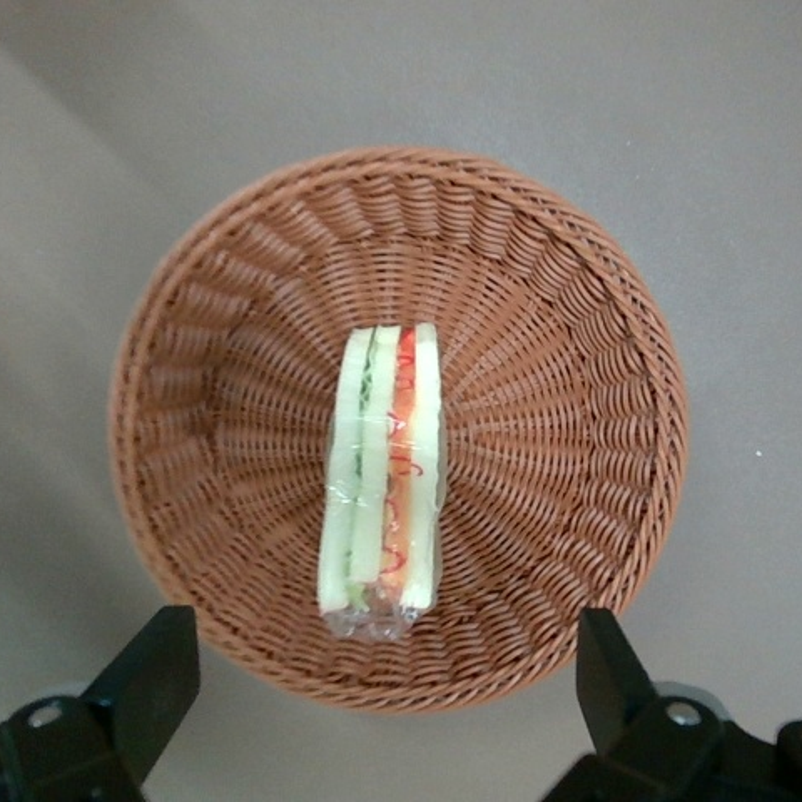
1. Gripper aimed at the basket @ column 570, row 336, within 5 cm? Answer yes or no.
No.
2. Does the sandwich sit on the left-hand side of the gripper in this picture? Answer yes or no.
Yes.
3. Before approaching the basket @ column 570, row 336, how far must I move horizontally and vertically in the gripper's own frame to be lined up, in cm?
8.6 to the right / 5.9 up
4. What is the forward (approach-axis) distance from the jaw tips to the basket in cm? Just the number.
21.2
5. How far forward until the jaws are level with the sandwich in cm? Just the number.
11.7
